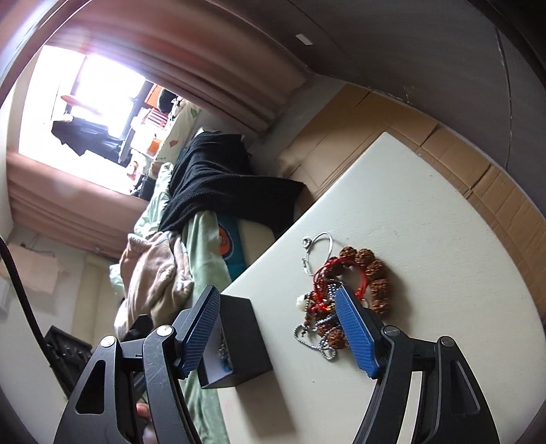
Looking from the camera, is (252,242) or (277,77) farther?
(277,77)

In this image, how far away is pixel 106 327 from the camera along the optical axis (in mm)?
1520

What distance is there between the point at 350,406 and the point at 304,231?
0.210m

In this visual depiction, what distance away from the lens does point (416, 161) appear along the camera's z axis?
0.536 feet

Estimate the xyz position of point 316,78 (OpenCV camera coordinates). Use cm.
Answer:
(29.2, -112.3, 118.2)

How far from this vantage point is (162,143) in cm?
137.0

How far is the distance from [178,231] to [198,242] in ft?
0.505

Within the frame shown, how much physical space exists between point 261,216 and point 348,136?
53.4 centimetres

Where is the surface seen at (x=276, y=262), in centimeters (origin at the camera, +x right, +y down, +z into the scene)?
(0.0, 3.7, 28.5)

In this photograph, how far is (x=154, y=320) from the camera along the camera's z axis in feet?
1.578

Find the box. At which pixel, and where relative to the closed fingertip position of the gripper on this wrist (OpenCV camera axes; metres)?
[249, 345], offset (-0.034, 0.102, 0.109)

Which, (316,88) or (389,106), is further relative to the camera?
(316,88)

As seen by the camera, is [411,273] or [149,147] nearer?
[411,273]

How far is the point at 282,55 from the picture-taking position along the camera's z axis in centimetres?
101.4

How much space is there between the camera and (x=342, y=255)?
19.0 centimetres

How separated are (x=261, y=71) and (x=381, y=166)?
135.5 cm

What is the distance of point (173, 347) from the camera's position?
0.069 meters

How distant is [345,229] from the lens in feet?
0.709
